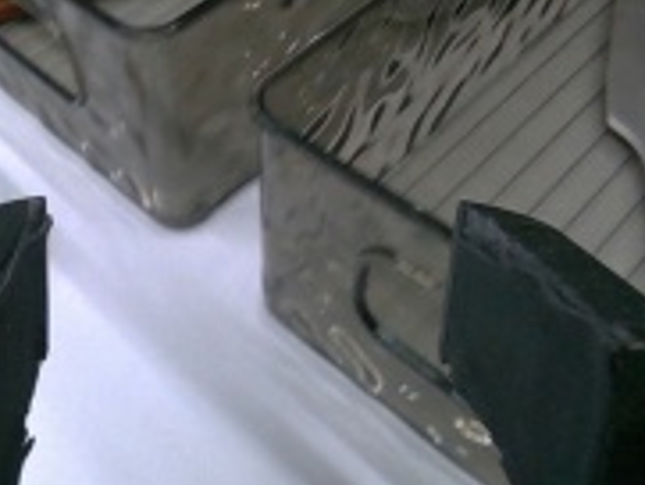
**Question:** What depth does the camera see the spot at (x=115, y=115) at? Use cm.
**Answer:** 20.2

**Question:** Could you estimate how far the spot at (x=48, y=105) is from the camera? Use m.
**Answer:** 0.234

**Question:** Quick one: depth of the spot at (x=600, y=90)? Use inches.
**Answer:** 10.7

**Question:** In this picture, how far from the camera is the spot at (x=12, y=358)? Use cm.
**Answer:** 7.8

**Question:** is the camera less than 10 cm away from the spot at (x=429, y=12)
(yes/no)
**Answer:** no

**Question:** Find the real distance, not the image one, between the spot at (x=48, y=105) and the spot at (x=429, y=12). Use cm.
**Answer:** 11.8

